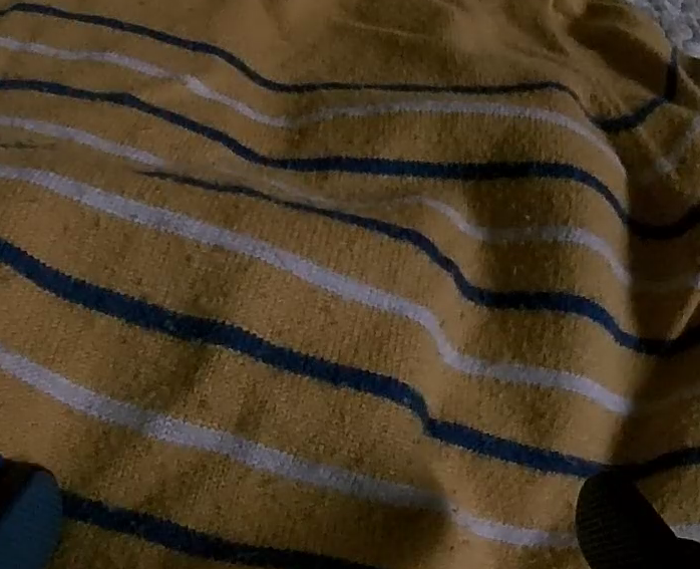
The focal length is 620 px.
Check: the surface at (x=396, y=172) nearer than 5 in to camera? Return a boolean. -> False
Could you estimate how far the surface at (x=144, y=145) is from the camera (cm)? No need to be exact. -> 15 cm.
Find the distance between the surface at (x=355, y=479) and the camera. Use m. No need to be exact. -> 0.11 m.
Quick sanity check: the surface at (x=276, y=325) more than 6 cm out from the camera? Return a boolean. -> True
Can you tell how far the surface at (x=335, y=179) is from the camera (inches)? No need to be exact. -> 7 in.
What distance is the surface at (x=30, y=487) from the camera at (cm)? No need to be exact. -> 8 cm.
